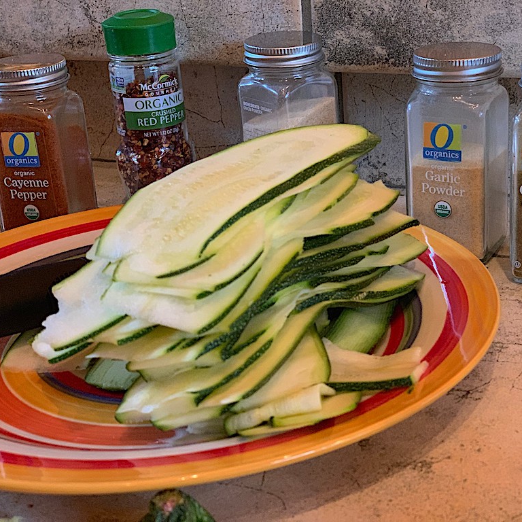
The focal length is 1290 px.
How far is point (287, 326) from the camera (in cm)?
53.4
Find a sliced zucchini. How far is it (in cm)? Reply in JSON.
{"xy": [227, 198], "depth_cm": 53.4}
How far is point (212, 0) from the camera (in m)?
0.750
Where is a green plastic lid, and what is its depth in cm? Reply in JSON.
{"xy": [138, 32], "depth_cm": 69.8}
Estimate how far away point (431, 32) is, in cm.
70.3
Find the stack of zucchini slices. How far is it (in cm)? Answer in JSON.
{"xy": [244, 288], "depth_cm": 51.2}
